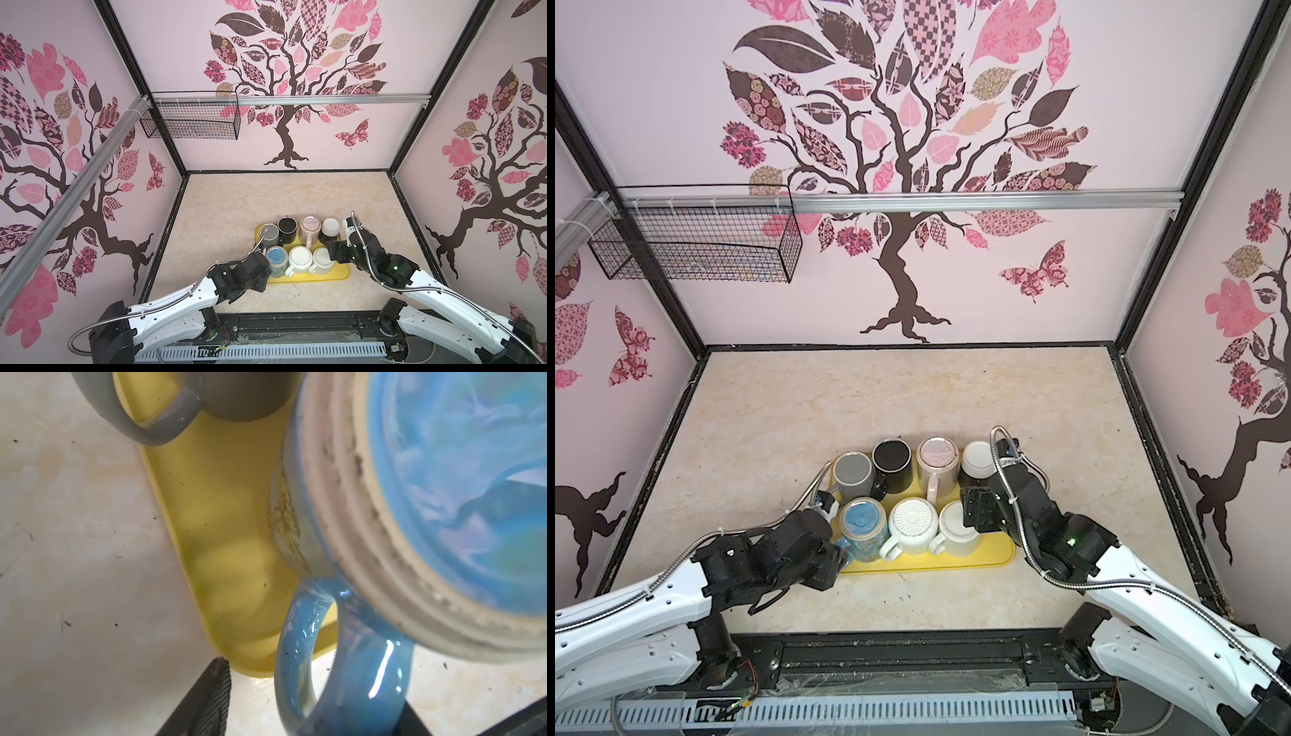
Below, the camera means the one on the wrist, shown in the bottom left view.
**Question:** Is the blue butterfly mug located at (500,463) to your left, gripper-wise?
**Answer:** No

